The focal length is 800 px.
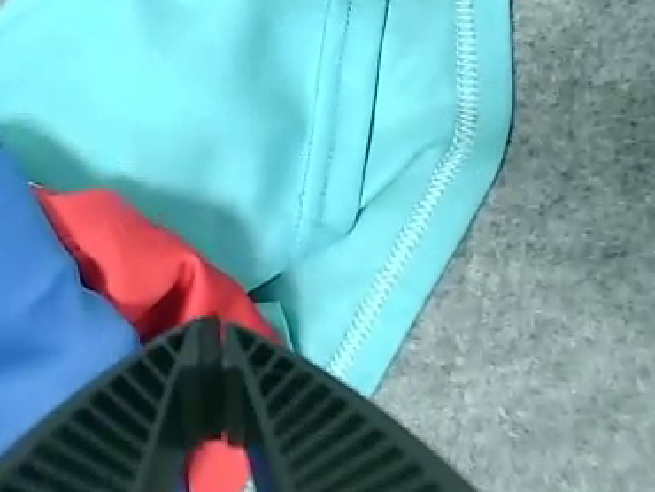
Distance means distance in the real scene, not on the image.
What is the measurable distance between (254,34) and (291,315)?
7.9cm

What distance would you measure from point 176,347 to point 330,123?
11.0 centimetres

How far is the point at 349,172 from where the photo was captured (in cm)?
22.2

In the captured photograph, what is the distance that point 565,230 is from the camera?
23.2cm

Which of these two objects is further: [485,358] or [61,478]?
[485,358]

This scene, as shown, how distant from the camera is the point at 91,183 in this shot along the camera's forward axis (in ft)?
0.70

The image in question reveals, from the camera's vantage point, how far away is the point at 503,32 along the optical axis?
218mm

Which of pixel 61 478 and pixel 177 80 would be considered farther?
pixel 177 80

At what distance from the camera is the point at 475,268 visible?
0.764 feet

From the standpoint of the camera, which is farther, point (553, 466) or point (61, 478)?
point (553, 466)

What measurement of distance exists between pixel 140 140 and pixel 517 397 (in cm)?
12.9

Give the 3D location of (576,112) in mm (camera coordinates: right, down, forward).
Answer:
(68, -37, 227)

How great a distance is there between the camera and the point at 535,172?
0.754 ft

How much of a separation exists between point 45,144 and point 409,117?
0.331ft

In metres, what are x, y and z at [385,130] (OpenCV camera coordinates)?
(0.016, -0.032, 0.224)

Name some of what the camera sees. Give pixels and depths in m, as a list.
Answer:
- red shirt (138, 264): 0.193 m
- teal shirt (238, 96): 0.218 m

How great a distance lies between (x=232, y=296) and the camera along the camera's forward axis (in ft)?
0.67

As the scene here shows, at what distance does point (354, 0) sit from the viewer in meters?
0.22
